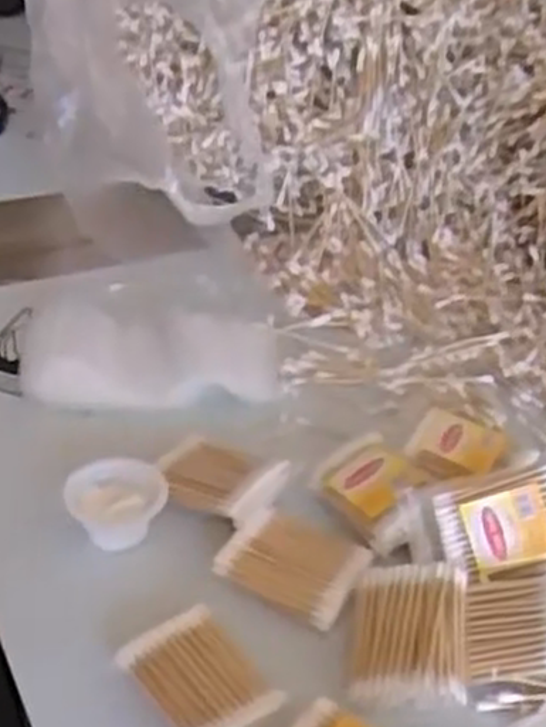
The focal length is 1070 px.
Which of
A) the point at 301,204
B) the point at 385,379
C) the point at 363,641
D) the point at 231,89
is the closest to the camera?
the point at 363,641

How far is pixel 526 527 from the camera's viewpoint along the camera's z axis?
1.828 feet

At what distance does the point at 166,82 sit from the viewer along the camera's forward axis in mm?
826

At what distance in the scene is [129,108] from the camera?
83.3 centimetres

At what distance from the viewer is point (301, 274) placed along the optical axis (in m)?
0.786

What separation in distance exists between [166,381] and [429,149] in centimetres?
31.7

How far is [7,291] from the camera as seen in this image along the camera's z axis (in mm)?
764

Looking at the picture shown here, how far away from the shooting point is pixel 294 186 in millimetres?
840

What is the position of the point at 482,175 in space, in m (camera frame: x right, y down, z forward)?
(0.165, -0.148, 0.838)

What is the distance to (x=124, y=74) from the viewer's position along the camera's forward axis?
0.830 m

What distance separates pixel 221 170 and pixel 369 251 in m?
0.130

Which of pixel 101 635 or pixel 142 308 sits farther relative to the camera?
pixel 142 308

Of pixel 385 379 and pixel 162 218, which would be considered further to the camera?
pixel 162 218

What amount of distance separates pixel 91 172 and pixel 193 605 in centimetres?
36.4

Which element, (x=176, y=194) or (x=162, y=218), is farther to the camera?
(x=162, y=218)

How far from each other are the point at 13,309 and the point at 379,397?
263 mm

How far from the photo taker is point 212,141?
794mm

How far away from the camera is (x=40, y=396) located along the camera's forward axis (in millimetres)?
670

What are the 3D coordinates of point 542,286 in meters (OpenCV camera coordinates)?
(0.193, -0.054, 0.759)

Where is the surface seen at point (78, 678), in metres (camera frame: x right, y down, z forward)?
(-0.094, 0.152, 0.515)

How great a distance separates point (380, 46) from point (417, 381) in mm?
270

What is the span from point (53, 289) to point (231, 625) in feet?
1.062

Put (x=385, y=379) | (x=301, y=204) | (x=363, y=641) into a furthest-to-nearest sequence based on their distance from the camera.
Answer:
(x=301, y=204)
(x=385, y=379)
(x=363, y=641)
